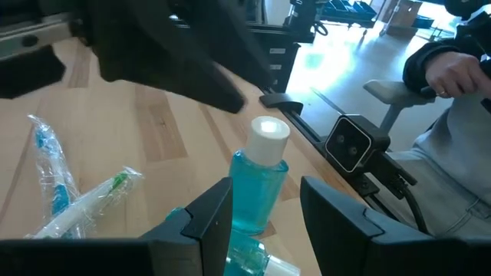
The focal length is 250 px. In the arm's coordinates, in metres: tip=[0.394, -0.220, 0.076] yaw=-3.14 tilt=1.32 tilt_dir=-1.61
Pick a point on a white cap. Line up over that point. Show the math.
White cap: at (270, 129)
Where the gripper would land: (247, 258)
Error right in the image ≈ 0.001 m
Error up in the image ≈ 0.034 m
Image right, in the arm's axes = (cos(yaw), sin(yaw)) = (cos(-3.14), sin(-3.14)) = (-1.000, -0.002)
Image up, in the arm's axes = (-sin(yaw), cos(yaw)) = (0.002, -1.000)
Move = error right × image right + error up × image up = 0.001 × (-1.000, -0.002) + 0.034 × (0.002, -1.000) = (-0.001, -0.034) m
Target = tip + move = (0.394, -0.220) + (-0.001, -0.034) = (0.393, -0.254) m
Distance to move = √((-0.001)² + (-0.034)²) = 0.034 m
Lined up to begin with (within 0.02 m)? 0.034 ≥ 0.02, so no
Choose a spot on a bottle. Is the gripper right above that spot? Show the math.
Bottle: at (258, 172)
Where the gripper would land: (247, 258)
Error right in the image ≈ -0.001 m
Error up in the image ≈ 0.026 m
Image right, in the arm's axes = (cos(yaw), sin(yaw)) = (cos(-3.14), sin(-3.14)) = (-1.000, -0.002)
Image up, in the arm's axes = (-sin(yaw), cos(yaw)) = (0.002, -1.000)
Move = error right × image right + error up × image up = -0.001 × (-1.000, -0.002) + 0.026 × (0.002, -1.000) = (0.001, -0.026) m
Target = tip + move = (0.394, -0.220) + (0.001, -0.026) = (0.395, -0.246) m
Distance to move = √(0.001² + (-0.026)²) = 0.026 m
Lined up (within 0.02 m)? 0.026 ≥ 0.02, so no
